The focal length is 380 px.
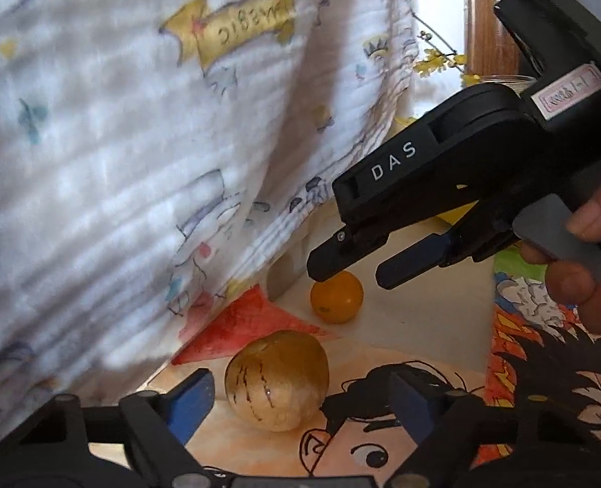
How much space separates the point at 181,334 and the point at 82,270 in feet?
0.228

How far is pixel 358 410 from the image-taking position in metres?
0.175

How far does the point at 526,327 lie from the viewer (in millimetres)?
223

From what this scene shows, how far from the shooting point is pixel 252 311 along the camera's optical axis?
8.96 inches

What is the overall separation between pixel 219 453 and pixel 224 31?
17.0cm

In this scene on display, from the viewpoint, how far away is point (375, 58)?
246 mm

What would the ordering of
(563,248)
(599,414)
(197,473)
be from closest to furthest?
(197,473) → (563,248) → (599,414)

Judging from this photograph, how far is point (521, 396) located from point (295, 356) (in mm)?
132

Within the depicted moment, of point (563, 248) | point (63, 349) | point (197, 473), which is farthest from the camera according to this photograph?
point (563, 248)

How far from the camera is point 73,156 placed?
74 mm

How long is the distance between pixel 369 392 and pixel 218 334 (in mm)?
91

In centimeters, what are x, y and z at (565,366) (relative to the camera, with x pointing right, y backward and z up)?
(17.2, -18.6, -7.3)

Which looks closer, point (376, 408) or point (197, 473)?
point (197, 473)

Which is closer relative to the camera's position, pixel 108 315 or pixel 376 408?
pixel 108 315

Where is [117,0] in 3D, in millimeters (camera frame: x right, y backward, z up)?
(-44, -69, 61)

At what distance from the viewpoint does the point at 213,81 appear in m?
0.108

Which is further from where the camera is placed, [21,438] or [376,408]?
[376,408]

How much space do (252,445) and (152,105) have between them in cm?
14.7

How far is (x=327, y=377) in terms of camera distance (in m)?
0.166

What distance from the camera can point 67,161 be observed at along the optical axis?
73 millimetres

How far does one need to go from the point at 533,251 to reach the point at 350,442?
12.3 cm

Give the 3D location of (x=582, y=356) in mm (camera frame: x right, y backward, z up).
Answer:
(194, -193, -71)

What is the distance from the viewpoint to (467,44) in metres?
0.416
